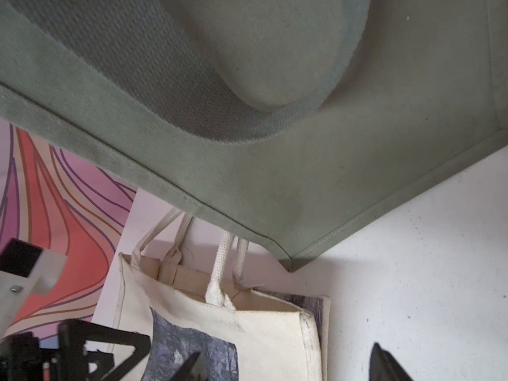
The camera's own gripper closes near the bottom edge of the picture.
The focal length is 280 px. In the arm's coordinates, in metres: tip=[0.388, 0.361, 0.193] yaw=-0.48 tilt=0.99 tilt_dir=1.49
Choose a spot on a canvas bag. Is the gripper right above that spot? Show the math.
Canvas bag: at (254, 335)
Where the gripper would land: (398, 353)
Offset right in the picture ≈ -0.133 m
Offset up in the picture ≈ 0.013 m
Picture right, in the arm's axes = (cos(yaw), sin(yaw)) = (cos(-0.48), sin(-0.48)) = (0.887, -0.462)
Picture up, in the arm's axes = (-sin(yaw), cos(yaw)) = (0.462, 0.887)
Move = offset right * picture right + offset up * picture up = -0.133 * (0.887, -0.462) + 0.013 * (0.462, 0.887) = (-0.112, 0.073) m
Target = tip + move = (0.388, 0.361) + (-0.112, 0.073) = (0.276, 0.434) m
Distance to move = sqrt((-0.112)^2 + 0.073^2) = 0.134 m
Lined up (within 0.02 m)? 0.134 >= 0.02, so no
